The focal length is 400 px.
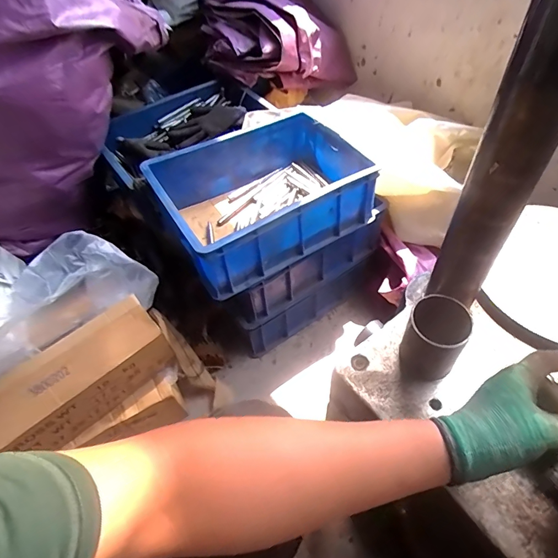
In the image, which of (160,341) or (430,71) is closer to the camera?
(160,341)

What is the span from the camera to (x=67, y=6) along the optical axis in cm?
70.1

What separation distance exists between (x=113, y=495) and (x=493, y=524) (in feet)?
1.15

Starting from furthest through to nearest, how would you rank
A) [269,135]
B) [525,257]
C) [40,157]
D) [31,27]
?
[269,135] > [40,157] > [31,27] > [525,257]

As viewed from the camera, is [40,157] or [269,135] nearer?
[40,157]

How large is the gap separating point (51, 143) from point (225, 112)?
0.40 metres

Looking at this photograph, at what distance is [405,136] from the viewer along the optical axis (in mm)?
900

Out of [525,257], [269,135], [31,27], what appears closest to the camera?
[525,257]

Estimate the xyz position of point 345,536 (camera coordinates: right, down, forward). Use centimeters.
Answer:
(12.4, 47.0, 74.0)

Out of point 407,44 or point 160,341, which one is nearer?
point 160,341

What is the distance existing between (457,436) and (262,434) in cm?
17.1

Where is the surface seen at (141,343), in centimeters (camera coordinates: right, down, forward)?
(-25.2, 11.9, 78.6)

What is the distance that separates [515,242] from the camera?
565 mm

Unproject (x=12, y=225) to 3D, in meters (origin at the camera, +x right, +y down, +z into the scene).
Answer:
(-0.556, -0.113, 0.914)

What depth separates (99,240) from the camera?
0.75 meters

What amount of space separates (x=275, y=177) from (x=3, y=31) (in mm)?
520

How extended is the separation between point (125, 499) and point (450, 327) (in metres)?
0.34

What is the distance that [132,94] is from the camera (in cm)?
134.5

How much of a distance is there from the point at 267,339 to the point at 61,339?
1.413ft

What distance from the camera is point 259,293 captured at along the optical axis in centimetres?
85.7

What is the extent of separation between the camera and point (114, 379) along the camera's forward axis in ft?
2.59

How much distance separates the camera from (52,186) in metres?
0.87

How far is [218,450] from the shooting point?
339 mm
